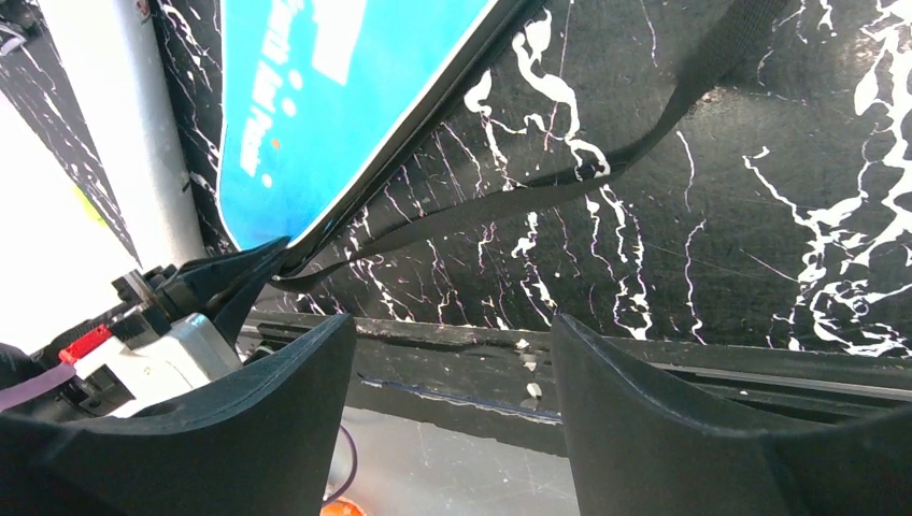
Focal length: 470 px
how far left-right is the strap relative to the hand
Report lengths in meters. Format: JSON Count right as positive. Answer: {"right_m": 0.119}
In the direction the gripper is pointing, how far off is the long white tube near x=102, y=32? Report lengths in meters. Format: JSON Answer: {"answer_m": 0.254}
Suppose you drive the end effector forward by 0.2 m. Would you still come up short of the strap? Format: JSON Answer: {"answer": false}
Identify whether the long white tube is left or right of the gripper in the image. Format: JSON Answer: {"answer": "left"}
